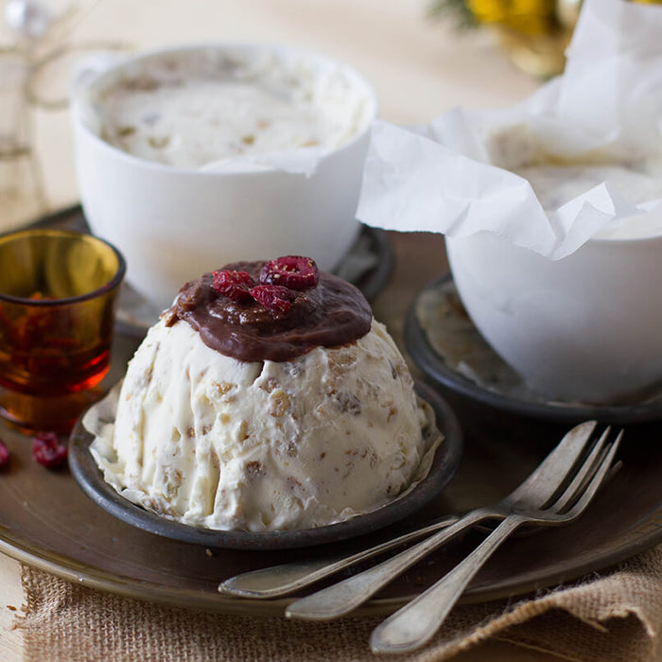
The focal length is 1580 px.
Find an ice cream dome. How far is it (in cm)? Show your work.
Location: (265, 404)
Opposite edges: (95, 441), (412, 387)
Span in the image = sqrt((412 - 95)**2 + (441 - 387)**2) = 322 px
Real span ~ 10.1 cm
Distance from the camera = focal length * real span / span in the image = 1580 * 10.1 / 322 = 49.6 cm
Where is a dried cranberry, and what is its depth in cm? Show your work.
Location: (290, 272)
Opposite edges: (260, 271), (319, 272)
Span in the image = sqrt((319 - 260)**2 + (272 - 271)**2) = 59 px
Real span ~ 1.9 cm
Distance from the camera = focal length * real span / span in the image = 1580 * 1.9 / 59 = 50.9 cm
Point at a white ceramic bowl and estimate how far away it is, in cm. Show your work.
Location: (222, 200)
Opposite edges: (80, 198), (358, 186)
Span in the image = sqrt((358 - 80)**2 + (198 - 186)**2) = 278 px
Real span ~ 10.7 cm
Distance from the camera = focal length * real span / span in the image = 1580 * 10.7 / 278 = 60.8 cm
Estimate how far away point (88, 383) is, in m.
0.59
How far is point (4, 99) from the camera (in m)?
0.73
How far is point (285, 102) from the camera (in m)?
0.67
